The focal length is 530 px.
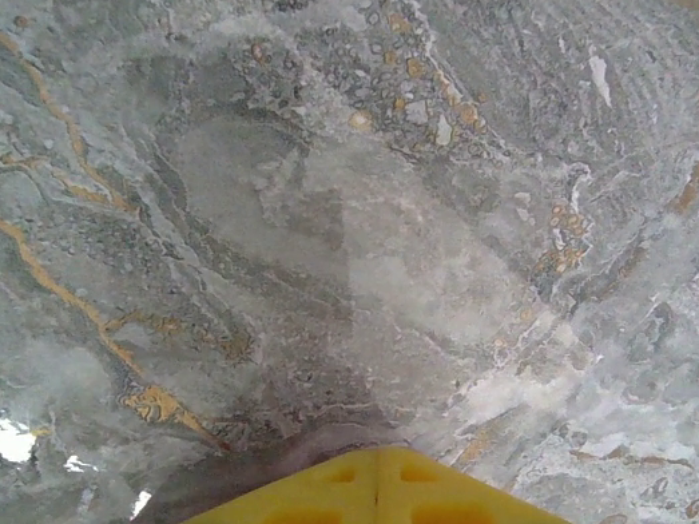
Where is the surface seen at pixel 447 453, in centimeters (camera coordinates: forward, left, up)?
(13.6, -2.6, -5.1)

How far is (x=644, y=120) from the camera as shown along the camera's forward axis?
121mm

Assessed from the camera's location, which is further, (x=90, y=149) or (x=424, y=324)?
(x=424, y=324)

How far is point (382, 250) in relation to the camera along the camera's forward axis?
116 mm

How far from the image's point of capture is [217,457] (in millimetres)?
122

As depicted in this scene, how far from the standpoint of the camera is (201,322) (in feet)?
0.37

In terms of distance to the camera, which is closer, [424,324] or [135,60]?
[135,60]

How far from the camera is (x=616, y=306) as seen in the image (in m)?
0.13

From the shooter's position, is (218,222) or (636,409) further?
(636,409)

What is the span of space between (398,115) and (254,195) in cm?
3.4

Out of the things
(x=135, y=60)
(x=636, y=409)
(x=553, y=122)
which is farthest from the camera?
(x=636, y=409)

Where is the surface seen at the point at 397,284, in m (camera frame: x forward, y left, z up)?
(0.119, -0.011, -0.005)

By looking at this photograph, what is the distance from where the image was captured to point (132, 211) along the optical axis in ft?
0.34

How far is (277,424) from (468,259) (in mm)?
59

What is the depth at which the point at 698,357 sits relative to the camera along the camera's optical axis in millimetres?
146

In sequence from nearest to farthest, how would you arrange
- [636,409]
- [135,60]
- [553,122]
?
[135,60] < [553,122] < [636,409]

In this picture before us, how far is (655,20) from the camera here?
11.4 cm

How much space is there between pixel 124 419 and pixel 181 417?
12 mm

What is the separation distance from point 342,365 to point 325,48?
6.8 centimetres

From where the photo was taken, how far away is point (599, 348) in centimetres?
13.7

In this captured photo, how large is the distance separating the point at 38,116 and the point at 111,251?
2.7 centimetres

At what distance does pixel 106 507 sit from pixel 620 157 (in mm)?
145

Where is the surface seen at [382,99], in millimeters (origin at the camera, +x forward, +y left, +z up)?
(107, -7, 33)
